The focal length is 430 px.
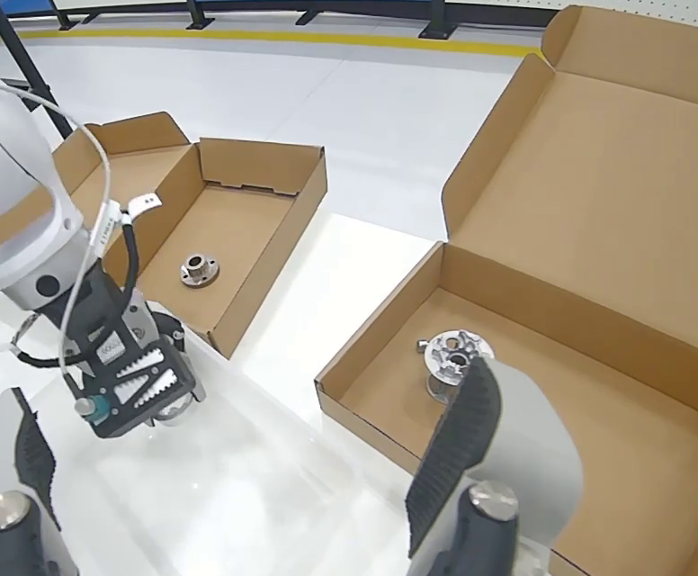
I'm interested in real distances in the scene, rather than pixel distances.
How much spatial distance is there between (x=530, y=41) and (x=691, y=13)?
48.8 cm

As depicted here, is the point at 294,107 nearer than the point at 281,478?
No

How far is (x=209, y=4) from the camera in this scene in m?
2.224

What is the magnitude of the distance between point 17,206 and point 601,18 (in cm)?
55.4

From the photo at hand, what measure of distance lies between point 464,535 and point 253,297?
0.458 m

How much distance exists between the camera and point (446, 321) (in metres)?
0.494

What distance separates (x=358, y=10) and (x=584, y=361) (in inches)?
77.85

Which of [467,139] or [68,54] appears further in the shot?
[68,54]

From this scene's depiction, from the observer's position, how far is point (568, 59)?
19.96 inches

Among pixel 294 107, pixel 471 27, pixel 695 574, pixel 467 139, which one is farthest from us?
pixel 471 27

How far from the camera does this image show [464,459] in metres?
0.088

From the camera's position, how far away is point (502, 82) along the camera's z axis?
66.49 inches

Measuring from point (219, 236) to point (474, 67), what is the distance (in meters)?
1.502

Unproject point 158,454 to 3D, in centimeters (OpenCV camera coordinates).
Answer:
(-20.2, 18.0, 41.7)

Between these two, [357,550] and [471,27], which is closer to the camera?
[357,550]

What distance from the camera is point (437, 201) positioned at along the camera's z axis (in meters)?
1.375

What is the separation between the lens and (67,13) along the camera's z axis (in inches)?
103.18

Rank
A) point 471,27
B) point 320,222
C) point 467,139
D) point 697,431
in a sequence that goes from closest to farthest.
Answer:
point 697,431 → point 320,222 → point 467,139 → point 471,27

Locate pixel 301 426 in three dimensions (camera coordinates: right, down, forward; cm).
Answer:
(-4.6, 13.5, 40.0)

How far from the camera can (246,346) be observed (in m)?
0.497

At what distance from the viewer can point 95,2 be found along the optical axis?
246.0 centimetres

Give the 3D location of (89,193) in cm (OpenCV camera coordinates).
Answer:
(-41.7, -15.0, 65.1)

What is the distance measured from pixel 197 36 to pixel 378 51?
3.368 ft
